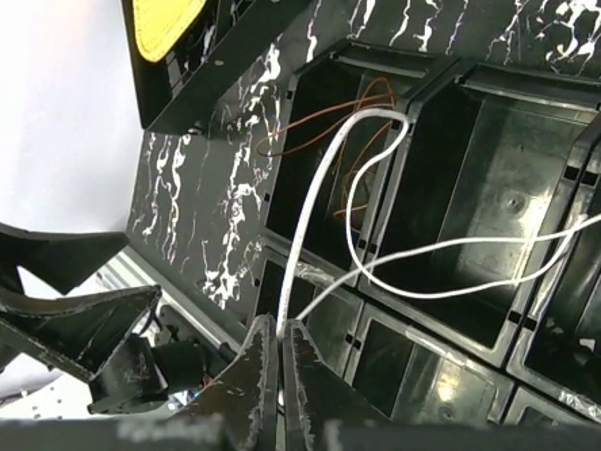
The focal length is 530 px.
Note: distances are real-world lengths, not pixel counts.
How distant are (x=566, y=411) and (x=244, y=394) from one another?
0.276 metres

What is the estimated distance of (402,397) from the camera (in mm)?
461

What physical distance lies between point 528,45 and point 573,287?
174 mm

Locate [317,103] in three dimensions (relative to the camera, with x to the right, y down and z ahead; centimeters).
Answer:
(1.4, -10.4, 46.2)

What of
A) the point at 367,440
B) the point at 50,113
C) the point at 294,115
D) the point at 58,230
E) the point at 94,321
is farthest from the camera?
the point at 58,230

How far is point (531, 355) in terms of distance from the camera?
31.7cm

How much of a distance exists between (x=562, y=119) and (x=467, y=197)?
8.5 centimetres

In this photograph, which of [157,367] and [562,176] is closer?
[562,176]

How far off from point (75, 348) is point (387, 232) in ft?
0.798

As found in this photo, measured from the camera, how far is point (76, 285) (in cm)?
46.9

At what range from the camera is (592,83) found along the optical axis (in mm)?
331

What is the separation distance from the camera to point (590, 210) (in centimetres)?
29.2

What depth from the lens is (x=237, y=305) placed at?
0.627 m

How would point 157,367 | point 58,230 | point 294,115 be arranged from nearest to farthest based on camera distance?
point 294,115
point 157,367
point 58,230

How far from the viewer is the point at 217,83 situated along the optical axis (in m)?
0.568

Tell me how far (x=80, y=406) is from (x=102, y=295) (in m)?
0.243

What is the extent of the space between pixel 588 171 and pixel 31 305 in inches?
13.80

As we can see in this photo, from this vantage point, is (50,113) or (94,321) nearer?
(94,321)

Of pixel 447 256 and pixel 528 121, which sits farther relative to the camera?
pixel 447 256

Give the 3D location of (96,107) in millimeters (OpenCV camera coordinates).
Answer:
(-297, -171, 774)

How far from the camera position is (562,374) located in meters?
0.313

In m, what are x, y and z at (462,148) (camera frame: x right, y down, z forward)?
(0.124, -0.059, 0.415)

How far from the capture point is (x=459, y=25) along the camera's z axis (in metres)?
0.426
